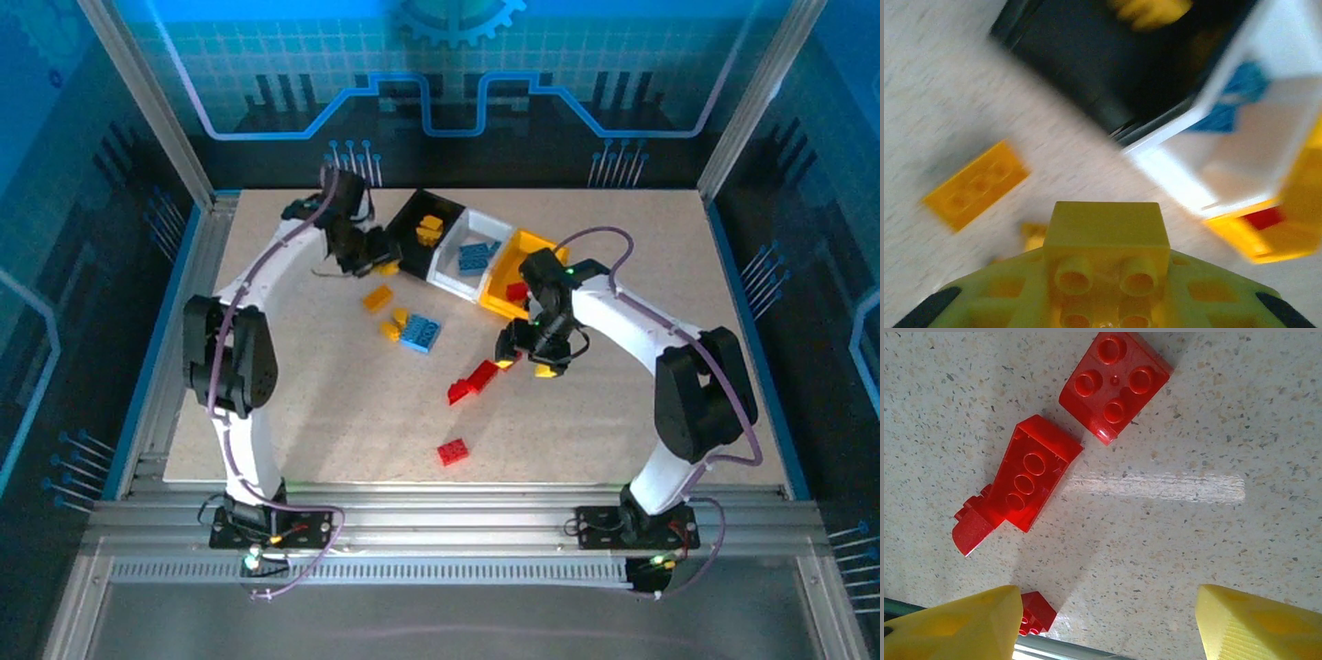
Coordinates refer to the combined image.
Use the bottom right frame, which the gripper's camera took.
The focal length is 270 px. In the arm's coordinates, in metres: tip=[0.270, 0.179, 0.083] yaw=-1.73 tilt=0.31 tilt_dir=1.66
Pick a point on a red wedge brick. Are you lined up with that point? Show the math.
Red wedge brick: at (1024, 482)
Spot straight below the gripper: (1145, 495)
Error right in the image ≈ -0.064 m
Error up in the image ≈ 0.010 m
Image right, in the arm's axes = (cos(yaw), sin(yaw)) = (cos(-1.73), sin(-1.73)) = (-0.159, -0.987)
Image up, in the arm's axes = (-sin(yaw), cos(yaw)) = (0.987, -0.159)
Move = error right × image right + error up × image up = -0.064 × (-0.159, -0.987) + 0.010 × (0.987, -0.159) = (0.020, 0.062) m
New position = tip + move = (0.270, 0.179) + (0.020, 0.062) = (0.290, 0.241) m
Length of the move = √(0.020² + 0.062²) = 0.065 m
Lined up (within 0.02 m)? 0.065 ≥ 0.02, so no
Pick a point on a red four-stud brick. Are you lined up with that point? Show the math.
Red four-stud brick: at (1115, 385)
Spot straight below the gripper: (1145, 495)
Error right in the image ≈ -0.012 m
Error up in the image ≈ 0.061 m
Image right, in the arm's axes = (cos(yaw), sin(yaw)) = (cos(-1.73), sin(-1.73)) = (-0.159, -0.987)
Image up, in the arm's axes = (-sin(yaw), cos(yaw)) = (0.987, -0.159)
Move = error right × image right + error up × image up = -0.012 × (-0.159, -0.987) + 0.061 × (0.987, -0.159) = (0.062, 0.002) m
New position = tip + move = (0.270, 0.179) + (0.062, 0.002) = (0.332, 0.181) m
Length of the move = √(0.062² + 0.002²) = 0.062 m
Lined up (within 0.02 m)? 0.062 ≥ 0.02, so no
